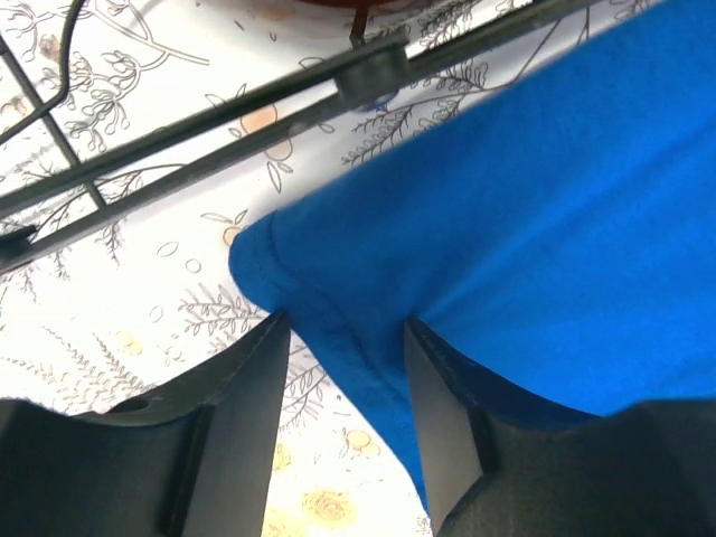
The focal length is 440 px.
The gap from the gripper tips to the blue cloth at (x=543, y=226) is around 2.7 in.
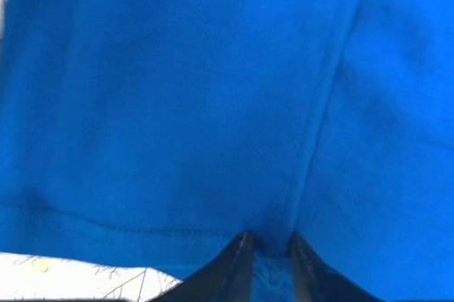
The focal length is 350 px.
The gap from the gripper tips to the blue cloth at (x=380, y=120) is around 2.6 in.
